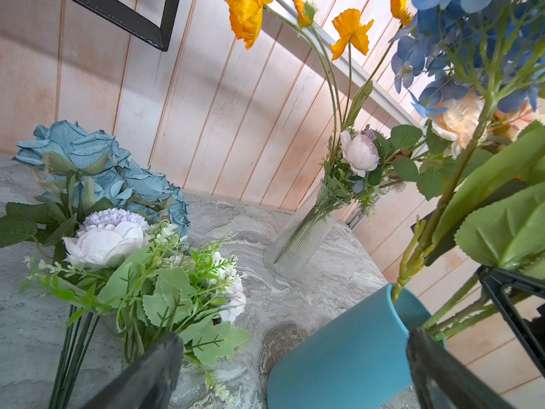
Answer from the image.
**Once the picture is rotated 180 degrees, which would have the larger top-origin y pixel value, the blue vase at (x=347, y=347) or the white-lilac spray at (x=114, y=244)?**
the white-lilac spray

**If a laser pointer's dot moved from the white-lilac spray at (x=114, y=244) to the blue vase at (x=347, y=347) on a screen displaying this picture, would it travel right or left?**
right

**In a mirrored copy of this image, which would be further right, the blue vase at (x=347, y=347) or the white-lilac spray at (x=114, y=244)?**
the white-lilac spray

